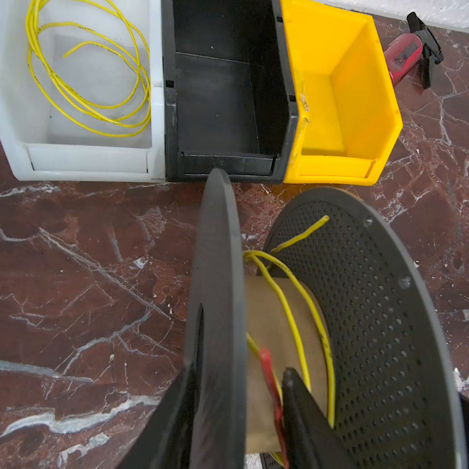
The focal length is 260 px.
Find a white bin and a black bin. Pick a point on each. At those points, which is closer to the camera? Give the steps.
White bin: at (53, 150), depth ≈ 21.5 cm
Black bin: at (230, 111), depth ≈ 31.8 cm
Compare the depths: 21.5 < 31.8
Closer: white bin
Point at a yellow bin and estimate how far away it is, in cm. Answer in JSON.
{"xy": [350, 124], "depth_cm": 34.0}
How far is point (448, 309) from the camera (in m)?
0.332
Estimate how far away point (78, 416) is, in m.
0.213
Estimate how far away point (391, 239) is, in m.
0.120
